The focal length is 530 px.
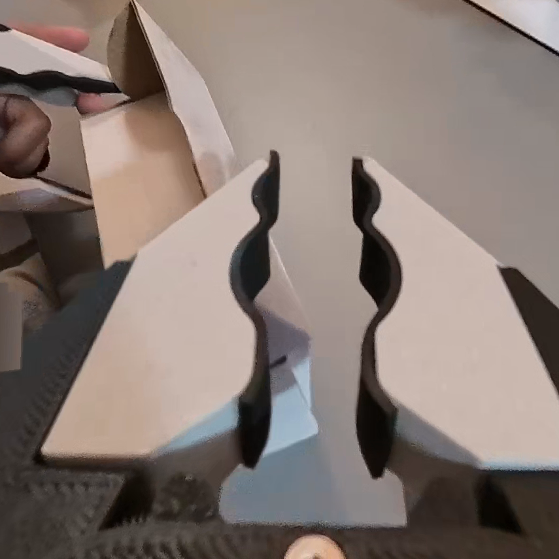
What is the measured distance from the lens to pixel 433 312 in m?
0.08

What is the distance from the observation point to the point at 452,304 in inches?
3.33

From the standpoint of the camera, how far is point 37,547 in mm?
62

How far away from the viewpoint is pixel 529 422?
0.07 m

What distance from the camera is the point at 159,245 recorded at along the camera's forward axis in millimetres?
100

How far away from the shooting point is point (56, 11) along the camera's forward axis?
1.589ft

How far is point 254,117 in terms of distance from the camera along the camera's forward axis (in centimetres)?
37.7

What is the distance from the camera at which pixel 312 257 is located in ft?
1.04

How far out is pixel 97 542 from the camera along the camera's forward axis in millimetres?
58
